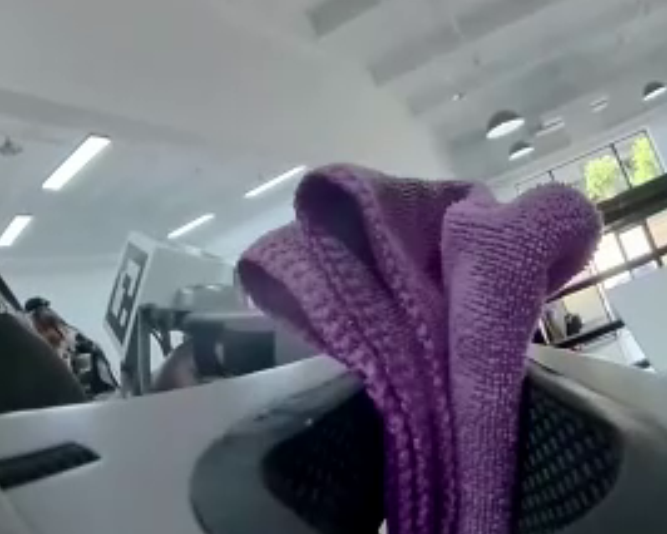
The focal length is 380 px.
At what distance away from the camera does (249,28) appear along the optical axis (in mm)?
3146

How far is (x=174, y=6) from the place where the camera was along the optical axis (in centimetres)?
244.2

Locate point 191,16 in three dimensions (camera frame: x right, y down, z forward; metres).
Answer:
(-1.255, -1.867, 2.596)

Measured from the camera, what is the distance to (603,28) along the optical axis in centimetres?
425.7

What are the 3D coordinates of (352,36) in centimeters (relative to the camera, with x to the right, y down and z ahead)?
(9.7, -293.2, 426.6)

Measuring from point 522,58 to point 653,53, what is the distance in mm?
3693

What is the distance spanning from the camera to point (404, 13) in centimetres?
396.4

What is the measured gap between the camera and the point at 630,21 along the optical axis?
3.98 metres

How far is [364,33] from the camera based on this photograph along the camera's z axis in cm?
425.2

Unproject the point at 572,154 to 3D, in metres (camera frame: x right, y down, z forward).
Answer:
(5.593, -2.486, 7.275)

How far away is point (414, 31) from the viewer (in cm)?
438.1

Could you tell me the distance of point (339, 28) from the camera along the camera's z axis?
3.99 meters

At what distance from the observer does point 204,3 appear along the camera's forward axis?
8.782ft
